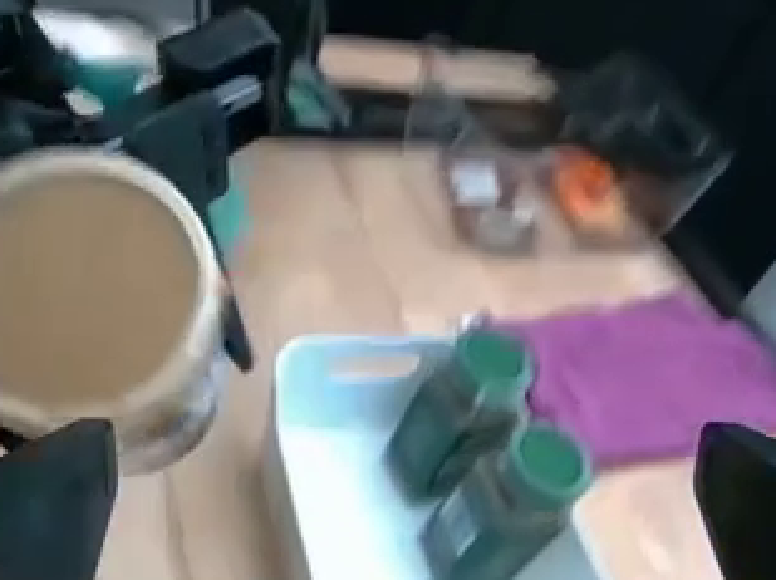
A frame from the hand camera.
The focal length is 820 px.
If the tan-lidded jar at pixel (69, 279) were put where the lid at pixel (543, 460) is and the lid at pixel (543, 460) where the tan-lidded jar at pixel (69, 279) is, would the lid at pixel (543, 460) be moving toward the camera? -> yes
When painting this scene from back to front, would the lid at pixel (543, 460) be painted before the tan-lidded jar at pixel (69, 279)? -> yes
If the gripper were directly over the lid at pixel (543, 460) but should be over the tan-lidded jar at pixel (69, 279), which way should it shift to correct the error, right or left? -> left
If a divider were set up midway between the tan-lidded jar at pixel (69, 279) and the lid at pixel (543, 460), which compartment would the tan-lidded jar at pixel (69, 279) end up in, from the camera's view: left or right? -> left
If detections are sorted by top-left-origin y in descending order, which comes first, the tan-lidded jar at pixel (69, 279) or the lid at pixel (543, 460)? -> the lid
